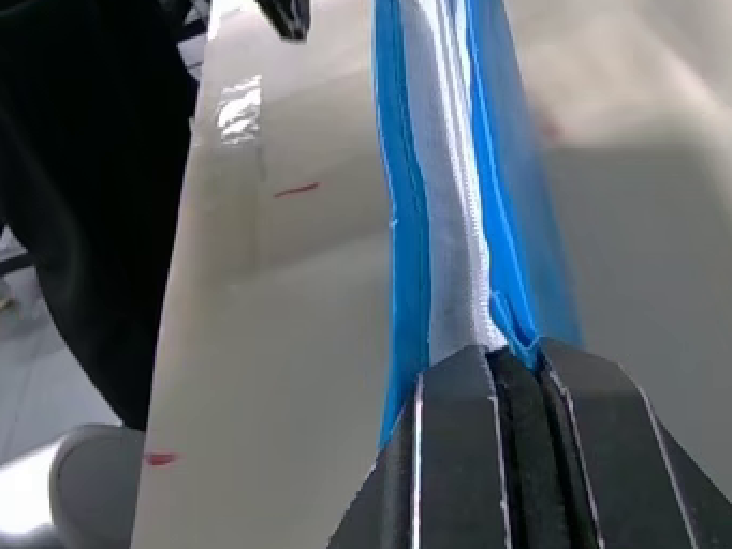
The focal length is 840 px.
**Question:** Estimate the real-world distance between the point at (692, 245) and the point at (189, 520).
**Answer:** 0.143 metres

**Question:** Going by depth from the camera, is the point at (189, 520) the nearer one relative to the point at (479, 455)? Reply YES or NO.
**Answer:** NO

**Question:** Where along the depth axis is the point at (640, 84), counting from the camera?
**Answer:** 0.284 metres

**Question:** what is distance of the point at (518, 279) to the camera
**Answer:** 0.110 metres

